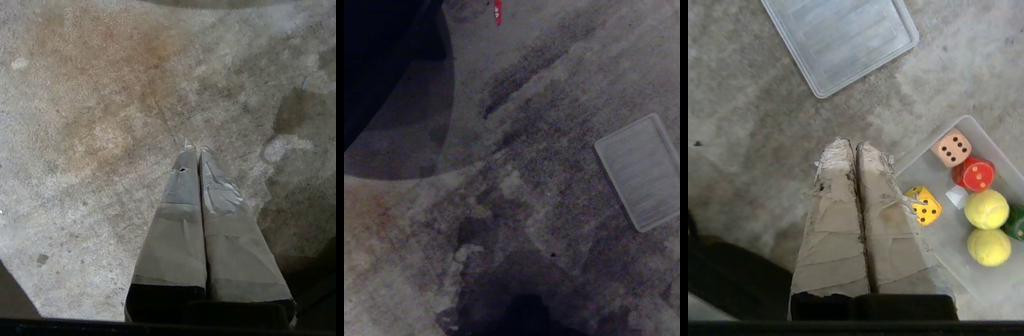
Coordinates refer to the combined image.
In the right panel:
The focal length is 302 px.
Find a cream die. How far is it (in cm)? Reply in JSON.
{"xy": [951, 147], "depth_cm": 44.5}
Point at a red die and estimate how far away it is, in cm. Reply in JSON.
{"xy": [974, 174], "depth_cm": 45.3}
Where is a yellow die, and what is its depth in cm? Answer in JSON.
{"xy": [926, 209], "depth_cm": 47.0}
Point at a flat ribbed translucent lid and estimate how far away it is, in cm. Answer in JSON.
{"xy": [841, 40], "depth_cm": 46.5}
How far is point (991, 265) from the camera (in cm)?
48.8
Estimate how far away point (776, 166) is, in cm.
52.4
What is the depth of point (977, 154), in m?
0.470
